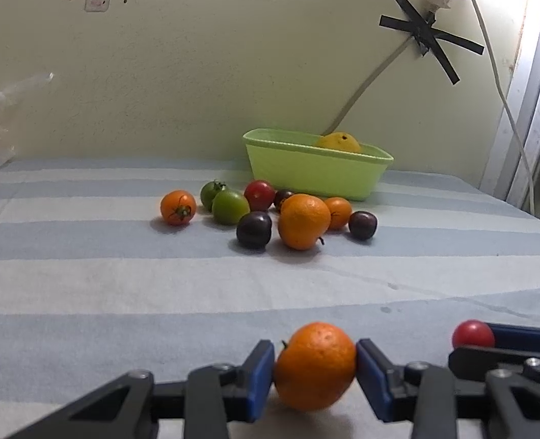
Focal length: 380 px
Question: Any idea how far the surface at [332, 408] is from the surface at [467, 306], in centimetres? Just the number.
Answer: 14.7

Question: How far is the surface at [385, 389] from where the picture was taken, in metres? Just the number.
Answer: 0.099

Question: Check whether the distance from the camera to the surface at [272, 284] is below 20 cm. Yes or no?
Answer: no

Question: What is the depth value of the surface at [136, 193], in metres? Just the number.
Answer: 0.368

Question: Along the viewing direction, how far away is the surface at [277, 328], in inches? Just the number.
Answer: 8.0

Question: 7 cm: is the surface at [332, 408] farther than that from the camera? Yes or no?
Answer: yes

